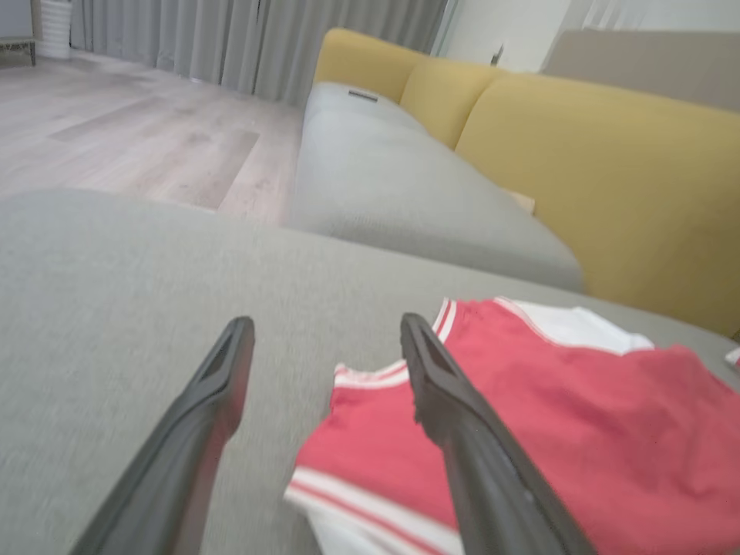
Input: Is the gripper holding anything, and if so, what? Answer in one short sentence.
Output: The gripper is open and doesn't appear to be holding anything.
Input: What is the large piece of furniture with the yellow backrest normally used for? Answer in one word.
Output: Sitting
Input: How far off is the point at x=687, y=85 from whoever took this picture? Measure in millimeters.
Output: 1114 millimetres.
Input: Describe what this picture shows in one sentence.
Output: A red and white garment lies on a grey sofa seat in front of an open gripper, with a yellow backrest, a pale wood floor and grey curtains behind.
